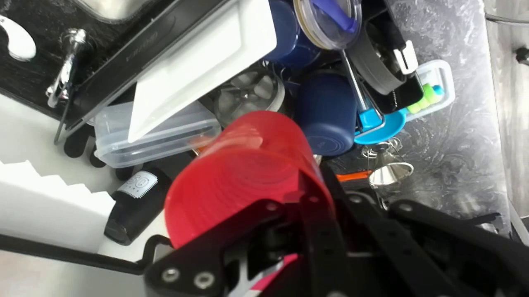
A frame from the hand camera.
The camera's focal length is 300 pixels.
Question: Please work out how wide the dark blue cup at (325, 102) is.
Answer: ~87 mm.

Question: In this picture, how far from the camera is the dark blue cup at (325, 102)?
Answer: ~423 mm.

